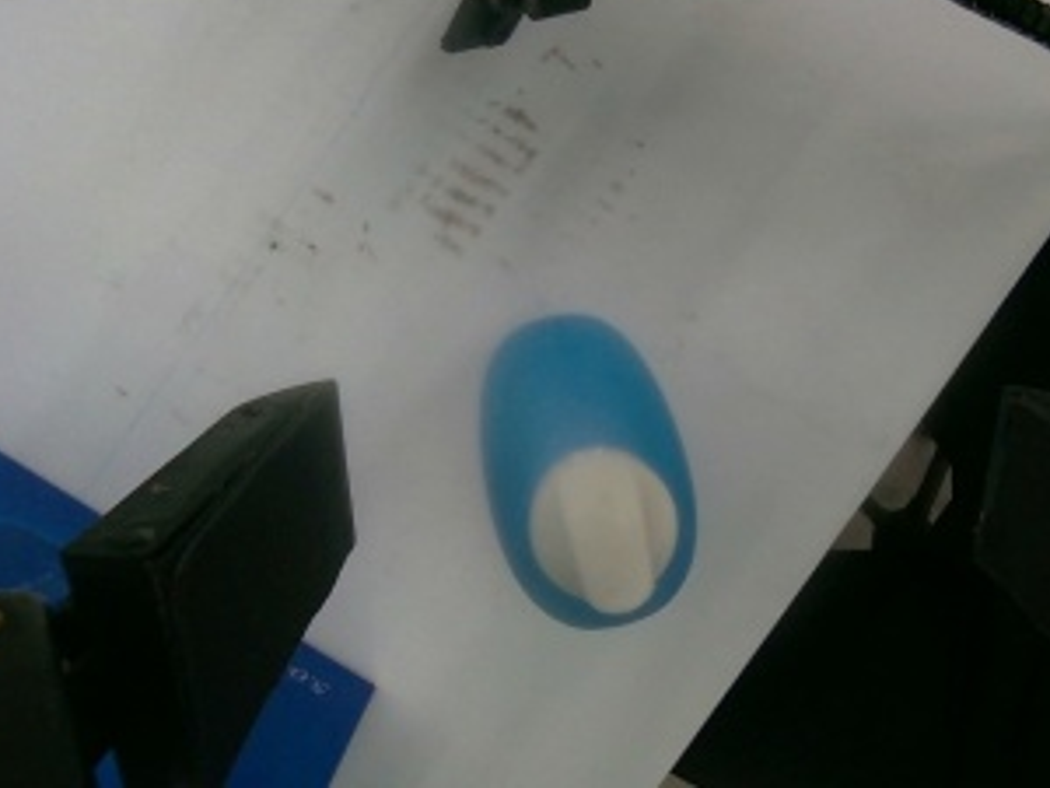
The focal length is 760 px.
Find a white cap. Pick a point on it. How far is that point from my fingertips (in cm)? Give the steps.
Where the fingertips would meet: at (653, 419), depth ≈ 11.4 cm
White cap: at (607, 530), depth ≈ 15.9 cm
Forward = object depth - fingertip depth = 15.9 - 11.4 = 4.5 cm
Right of the fingertips ≈ -0.6 cm
Down from the fingertips ≈ 2.6 cm
Distance = √(forward² + right² + down²) = √(4.5² + (-0.6)² + 2.6²) = 5.2 cm
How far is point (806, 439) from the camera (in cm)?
36.6
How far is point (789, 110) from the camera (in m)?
0.358
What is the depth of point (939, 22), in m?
0.360
